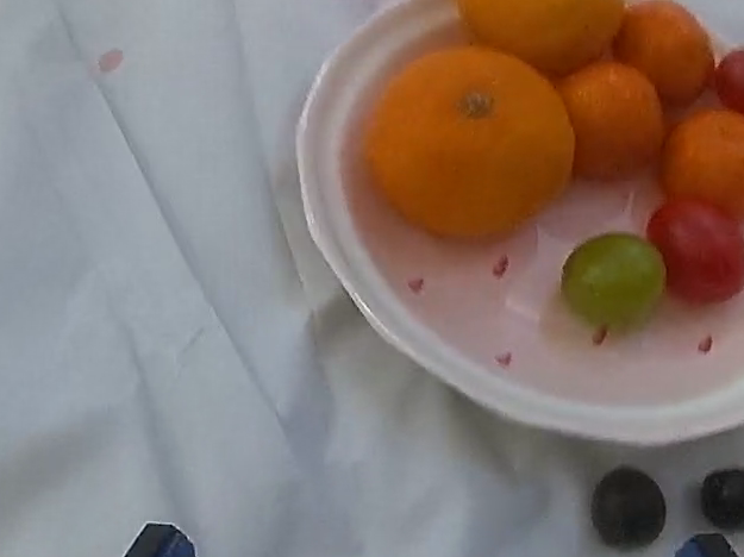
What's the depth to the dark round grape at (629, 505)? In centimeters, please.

20.1cm

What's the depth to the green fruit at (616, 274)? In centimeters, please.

22.0cm

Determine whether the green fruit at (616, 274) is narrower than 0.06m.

yes

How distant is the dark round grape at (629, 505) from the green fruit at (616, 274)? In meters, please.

0.070m

